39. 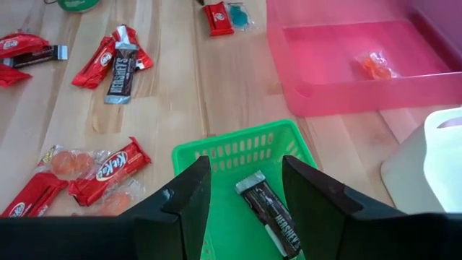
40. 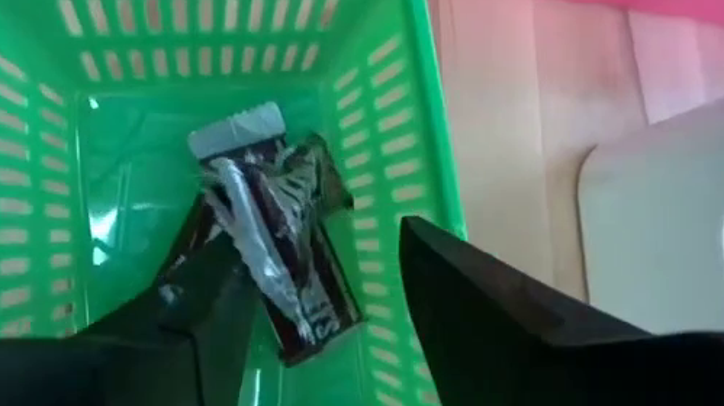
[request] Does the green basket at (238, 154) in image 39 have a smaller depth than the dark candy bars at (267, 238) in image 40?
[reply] No
